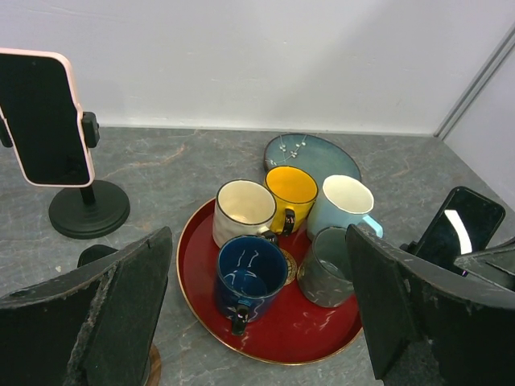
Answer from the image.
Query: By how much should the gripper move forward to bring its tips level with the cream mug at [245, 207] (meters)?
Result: 0.213 m
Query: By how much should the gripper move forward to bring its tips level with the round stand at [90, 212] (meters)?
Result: 0.198 m
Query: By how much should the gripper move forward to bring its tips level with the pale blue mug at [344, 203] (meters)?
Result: 0.213 m
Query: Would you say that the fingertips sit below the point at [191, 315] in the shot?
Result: no
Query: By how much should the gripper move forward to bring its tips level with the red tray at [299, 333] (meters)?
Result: 0.046 m
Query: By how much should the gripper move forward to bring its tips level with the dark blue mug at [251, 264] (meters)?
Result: 0.125 m
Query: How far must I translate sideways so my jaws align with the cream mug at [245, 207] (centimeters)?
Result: left by 2.3 cm
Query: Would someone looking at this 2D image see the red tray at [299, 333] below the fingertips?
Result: yes
